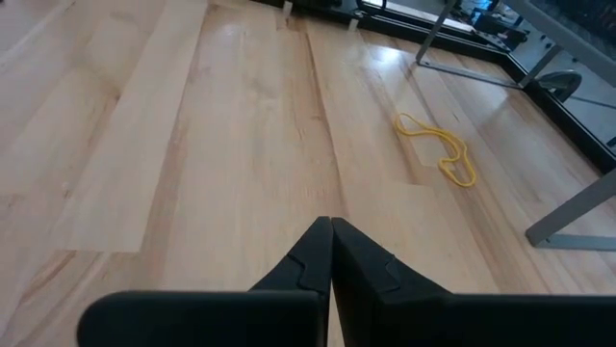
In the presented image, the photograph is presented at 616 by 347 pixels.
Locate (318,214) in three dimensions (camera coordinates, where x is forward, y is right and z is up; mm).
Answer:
(234, 10, -29)

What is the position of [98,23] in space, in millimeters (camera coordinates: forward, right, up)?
(318, -213, 157)

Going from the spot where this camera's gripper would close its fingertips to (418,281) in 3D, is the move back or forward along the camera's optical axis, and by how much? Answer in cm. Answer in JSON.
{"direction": "back", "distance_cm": 4.7}

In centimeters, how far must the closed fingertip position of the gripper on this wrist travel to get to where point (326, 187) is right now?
14.5

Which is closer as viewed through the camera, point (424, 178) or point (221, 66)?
point (424, 178)

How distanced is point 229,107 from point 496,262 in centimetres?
26.3

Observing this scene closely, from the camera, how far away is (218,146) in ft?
0.824

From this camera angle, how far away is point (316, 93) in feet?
1.128

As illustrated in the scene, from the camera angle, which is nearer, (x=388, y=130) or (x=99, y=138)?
(x=99, y=138)

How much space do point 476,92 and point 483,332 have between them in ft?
1.703

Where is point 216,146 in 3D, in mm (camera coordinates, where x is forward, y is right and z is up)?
(250, -71, 24)

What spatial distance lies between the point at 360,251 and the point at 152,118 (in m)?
0.231

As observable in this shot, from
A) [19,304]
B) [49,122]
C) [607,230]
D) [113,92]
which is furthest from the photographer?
[607,230]

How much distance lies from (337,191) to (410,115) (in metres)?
0.173

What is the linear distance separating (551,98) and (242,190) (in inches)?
20.88

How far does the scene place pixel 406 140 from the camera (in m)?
0.331

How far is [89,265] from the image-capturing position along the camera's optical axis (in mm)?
167

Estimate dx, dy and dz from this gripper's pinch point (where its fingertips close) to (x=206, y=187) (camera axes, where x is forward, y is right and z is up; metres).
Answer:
(0.113, -0.081, 0.010)

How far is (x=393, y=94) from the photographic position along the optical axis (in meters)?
0.390

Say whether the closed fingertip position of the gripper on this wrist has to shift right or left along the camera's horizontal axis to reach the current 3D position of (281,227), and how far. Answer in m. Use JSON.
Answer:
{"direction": "left", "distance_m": 0.027}

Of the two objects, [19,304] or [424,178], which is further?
[424,178]

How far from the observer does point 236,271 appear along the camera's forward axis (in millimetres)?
187

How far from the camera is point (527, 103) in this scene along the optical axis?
0.500m

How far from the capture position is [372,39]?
49.5 centimetres

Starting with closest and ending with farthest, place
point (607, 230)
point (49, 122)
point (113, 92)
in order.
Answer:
point (49, 122), point (113, 92), point (607, 230)

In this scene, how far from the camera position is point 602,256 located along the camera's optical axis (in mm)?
293

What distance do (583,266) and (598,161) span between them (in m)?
0.225
